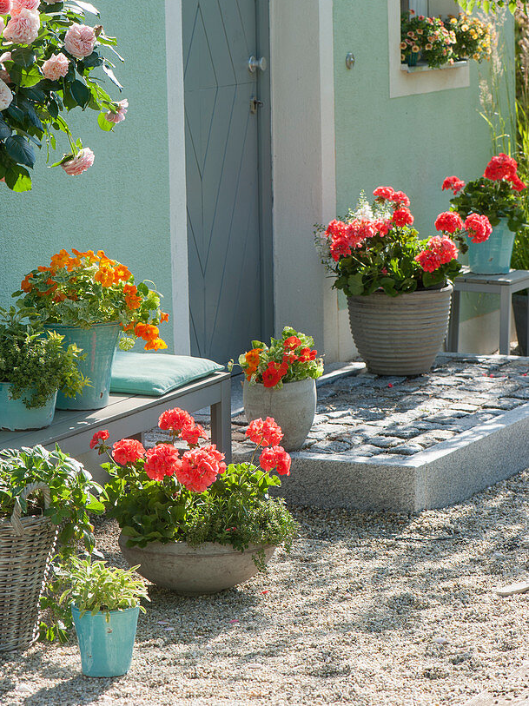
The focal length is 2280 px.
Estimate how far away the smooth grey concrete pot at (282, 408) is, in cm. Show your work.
Endpoints: (288, 382), (288, 452)
True size ≈ 26.4 cm
Size in pixels = 452 - 382 = 70 px
Depth = focal length · true size / size in pixels = 2280 · 26.4 / 70 = 859.9 cm
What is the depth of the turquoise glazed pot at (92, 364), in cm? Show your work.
Endpoints: (84, 328), (84, 410)
True size ≈ 27.0 cm
Size in pixels = 410 - 328 = 82 px
Depth = focal length · true size / size in pixels = 2280 · 27.0 / 82 = 750.7 cm
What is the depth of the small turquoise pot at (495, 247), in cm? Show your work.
Endpoints: (502, 219), (502, 273)
True size ≈ 29.9 cm
Size in pixels = 273 - 219 = 54 px
Depth = focal length · true size / size in pixels = 2280 · 29.9 / 54 = 1262.4 cm
